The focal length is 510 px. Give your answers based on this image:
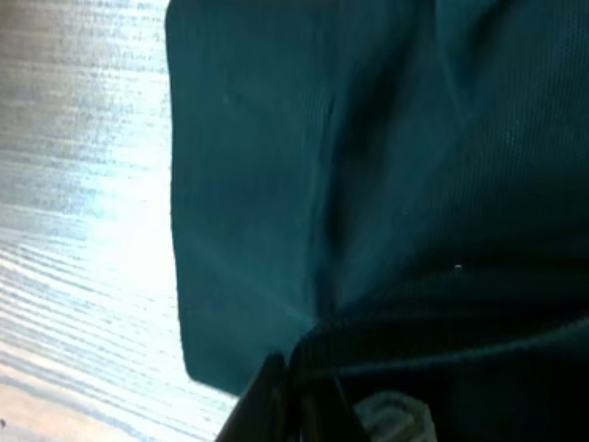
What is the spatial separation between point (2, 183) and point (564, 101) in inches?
8.82

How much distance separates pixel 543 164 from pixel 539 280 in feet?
0.13

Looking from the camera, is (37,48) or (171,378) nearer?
(37,48)

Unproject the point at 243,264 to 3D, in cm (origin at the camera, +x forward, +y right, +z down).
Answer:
(20.5, -2.0, 1.7)

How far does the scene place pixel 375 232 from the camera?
0.571 ft

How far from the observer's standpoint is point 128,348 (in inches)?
10.21

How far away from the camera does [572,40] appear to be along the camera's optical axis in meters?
0.13

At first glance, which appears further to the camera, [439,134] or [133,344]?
[133,344]

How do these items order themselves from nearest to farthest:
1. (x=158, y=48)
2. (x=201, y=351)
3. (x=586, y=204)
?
1. (x=586, y=204)
2. (x=158, y=48)
3. (x=201, y=351)

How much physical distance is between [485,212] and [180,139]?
4.30 inches

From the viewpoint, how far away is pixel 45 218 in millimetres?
231

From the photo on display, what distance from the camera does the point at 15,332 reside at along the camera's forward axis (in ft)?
0.92

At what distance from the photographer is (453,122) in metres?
0.15

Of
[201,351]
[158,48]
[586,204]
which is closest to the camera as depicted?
[586,204]

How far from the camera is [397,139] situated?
0.16 m

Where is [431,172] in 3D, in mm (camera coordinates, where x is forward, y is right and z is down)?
(156, 42, -15)

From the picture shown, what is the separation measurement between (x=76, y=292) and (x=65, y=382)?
7.2 centimetres

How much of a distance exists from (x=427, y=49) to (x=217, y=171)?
3.36 inches

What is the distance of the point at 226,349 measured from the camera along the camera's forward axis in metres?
0.24

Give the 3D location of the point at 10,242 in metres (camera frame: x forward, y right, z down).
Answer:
(0.246, -0.136, 0.010)

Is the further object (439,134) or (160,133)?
(160,133)

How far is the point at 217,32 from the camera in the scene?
165 mm

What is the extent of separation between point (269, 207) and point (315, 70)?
5.4 centimetres
